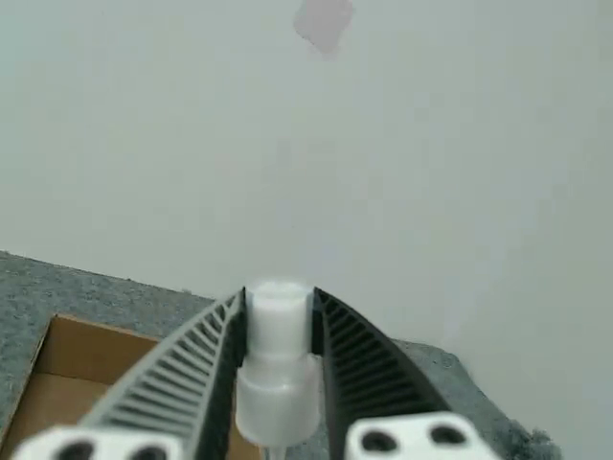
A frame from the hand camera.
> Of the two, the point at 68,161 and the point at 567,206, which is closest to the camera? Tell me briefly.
Going with the point at 68,161.
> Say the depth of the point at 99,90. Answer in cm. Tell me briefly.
49 centimeters, roughly.
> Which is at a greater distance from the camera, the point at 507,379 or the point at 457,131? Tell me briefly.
It's the point at 507,379.
